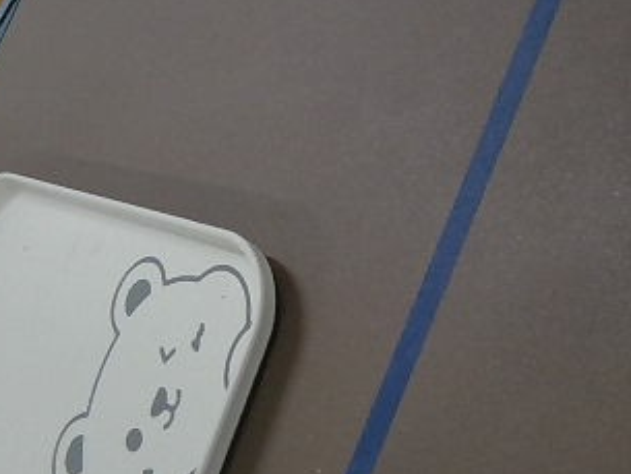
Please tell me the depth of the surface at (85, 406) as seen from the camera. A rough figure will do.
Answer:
41 centimetres
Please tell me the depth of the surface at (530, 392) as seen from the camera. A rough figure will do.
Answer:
26 centimetres
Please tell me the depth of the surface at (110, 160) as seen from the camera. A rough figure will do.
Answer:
47 centimetres
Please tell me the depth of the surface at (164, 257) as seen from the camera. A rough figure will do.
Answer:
41 centimetres
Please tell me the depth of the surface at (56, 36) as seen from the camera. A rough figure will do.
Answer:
55 centimetres
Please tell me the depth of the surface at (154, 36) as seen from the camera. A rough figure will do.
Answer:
48 centimetres
